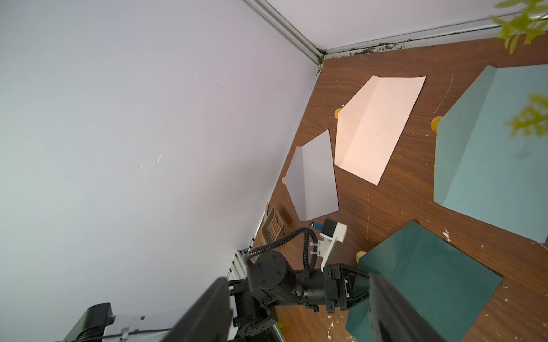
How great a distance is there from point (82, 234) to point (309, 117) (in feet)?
2.31

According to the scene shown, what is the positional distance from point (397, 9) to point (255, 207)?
65.7 centimetres

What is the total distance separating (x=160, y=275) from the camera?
694mm

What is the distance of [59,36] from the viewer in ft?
1.51

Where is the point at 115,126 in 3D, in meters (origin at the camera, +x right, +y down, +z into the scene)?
(-0.386, -0.104, 0.541)

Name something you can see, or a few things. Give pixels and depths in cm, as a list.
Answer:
- small yellowish seal [359,255]: 41.5 cm

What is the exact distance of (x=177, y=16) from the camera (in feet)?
1.76

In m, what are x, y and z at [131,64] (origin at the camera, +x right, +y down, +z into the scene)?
(-0.338, -0.238, 0.524)

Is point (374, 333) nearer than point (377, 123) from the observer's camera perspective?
Yes

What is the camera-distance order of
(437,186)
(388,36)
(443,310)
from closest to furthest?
1. (443,310)
2. (437,186)
3. (388,36)

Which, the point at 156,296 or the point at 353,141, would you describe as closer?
the point at 353,141

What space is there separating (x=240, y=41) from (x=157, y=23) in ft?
0.67

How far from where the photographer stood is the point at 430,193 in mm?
349

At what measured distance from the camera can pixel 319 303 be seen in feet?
1.14

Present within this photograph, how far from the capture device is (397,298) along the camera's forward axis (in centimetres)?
7.1

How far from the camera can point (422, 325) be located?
0.199ft

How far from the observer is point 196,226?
70.2cm

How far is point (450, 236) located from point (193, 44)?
684 millimetres
